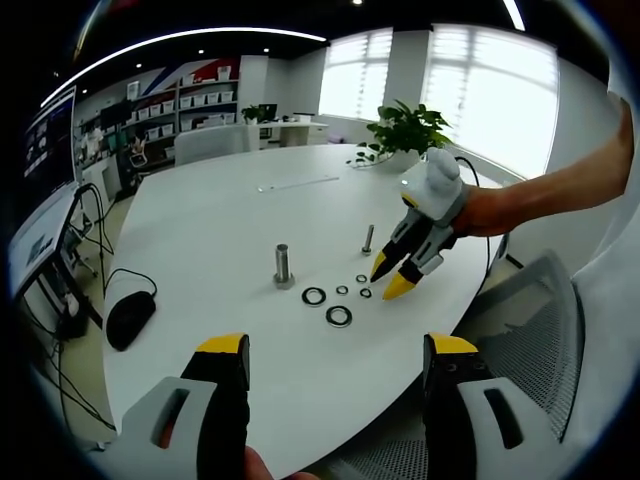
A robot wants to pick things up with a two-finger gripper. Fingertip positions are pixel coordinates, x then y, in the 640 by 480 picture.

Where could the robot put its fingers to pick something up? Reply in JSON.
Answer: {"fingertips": [[266, 258], [300, 271]]}

